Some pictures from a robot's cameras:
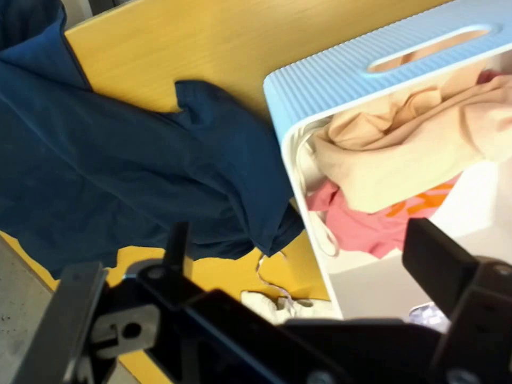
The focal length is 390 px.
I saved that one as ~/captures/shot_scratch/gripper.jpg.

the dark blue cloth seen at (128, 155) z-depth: 18.1 inches.
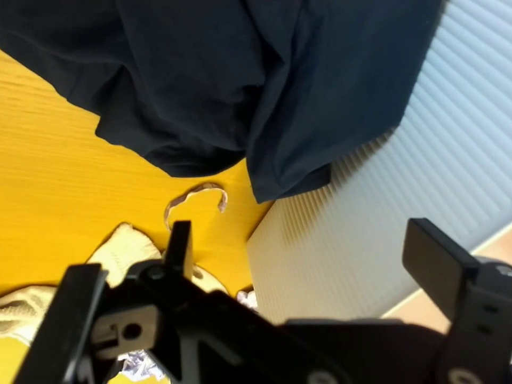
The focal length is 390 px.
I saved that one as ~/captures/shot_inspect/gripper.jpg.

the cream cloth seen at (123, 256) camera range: 15.5 inches.
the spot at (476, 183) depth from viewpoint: 8.3 inches.
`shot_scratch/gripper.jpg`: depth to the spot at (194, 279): 24.1 inches.
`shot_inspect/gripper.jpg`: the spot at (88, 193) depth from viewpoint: 12.9 inches.
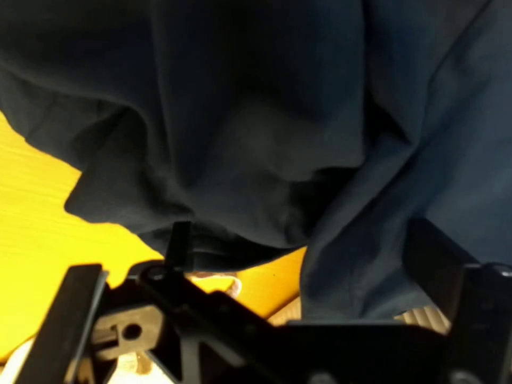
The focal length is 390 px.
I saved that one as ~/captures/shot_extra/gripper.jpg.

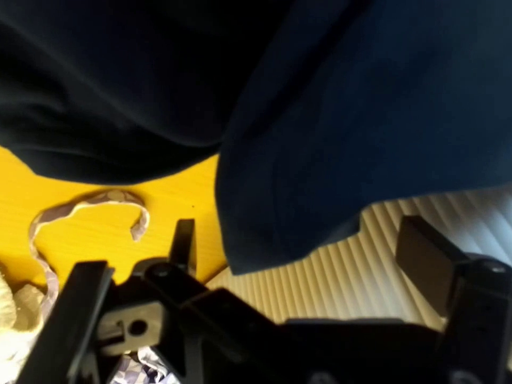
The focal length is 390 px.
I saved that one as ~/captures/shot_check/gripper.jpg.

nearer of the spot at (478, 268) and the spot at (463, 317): The spot at (463, 317).
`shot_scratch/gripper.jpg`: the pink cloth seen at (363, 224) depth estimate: 21.2 inches.
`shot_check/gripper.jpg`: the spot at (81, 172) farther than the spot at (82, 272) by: 1.5 inches.
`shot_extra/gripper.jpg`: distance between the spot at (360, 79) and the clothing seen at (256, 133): 1.5 inches.
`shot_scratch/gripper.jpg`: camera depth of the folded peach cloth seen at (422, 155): 16.3 inches.
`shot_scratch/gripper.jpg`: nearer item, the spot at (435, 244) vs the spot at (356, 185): The spot at (435, 244).
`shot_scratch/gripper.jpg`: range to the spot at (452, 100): 15.8 inches.
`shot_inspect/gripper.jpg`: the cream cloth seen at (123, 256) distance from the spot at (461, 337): 14.1 inches.
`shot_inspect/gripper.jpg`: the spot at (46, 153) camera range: 11.4 inches.
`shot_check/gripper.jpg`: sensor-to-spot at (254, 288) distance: 8.3 inches.
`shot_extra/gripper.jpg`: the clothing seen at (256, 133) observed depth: 5.5 inches.
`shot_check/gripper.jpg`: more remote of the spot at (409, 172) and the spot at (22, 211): The spot at (22, 211).
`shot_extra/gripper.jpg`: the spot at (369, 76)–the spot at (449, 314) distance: 3.4 inches.
